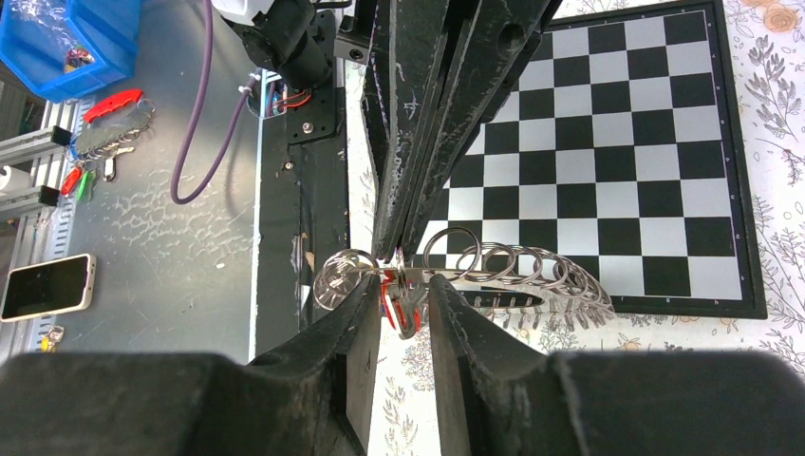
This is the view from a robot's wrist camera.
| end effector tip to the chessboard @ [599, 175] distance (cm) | 31.3 |
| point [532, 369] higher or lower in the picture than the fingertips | lower |
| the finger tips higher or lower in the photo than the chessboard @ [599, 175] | lower |
